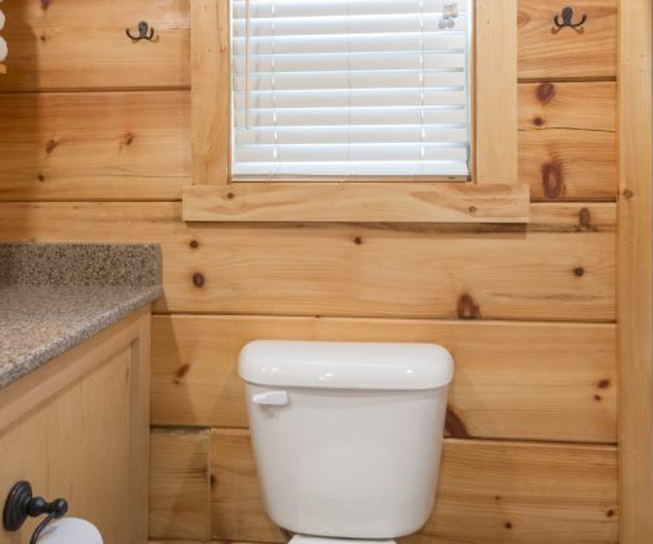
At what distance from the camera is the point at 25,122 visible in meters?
1.48

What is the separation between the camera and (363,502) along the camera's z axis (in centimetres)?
134

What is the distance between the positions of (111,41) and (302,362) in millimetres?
833

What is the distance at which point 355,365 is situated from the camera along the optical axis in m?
1.30

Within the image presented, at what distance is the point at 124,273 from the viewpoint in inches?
58.8

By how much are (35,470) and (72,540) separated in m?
0.14

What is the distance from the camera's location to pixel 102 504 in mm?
1286

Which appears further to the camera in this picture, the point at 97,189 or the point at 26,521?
the point at 97,189

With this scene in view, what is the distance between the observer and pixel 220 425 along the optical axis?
5.06 ft

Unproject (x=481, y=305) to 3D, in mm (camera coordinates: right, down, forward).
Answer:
(329, 64, 1456)

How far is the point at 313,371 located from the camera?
51.3 inches

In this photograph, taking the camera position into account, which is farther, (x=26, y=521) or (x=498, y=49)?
(x=498, y=49)

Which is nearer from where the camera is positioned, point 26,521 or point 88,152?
point 26,521

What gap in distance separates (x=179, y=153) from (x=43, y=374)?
63 cm

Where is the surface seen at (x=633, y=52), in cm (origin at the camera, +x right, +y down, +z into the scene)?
(63, -46, 135)

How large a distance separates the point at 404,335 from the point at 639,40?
2.58 feet

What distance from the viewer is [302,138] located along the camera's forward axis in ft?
4.72

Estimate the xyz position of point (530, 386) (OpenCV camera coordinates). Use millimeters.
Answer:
(431, 234, 1479)

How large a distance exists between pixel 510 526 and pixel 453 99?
0.92m

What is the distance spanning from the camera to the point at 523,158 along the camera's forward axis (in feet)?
4.62

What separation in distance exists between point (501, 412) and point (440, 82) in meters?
0.72
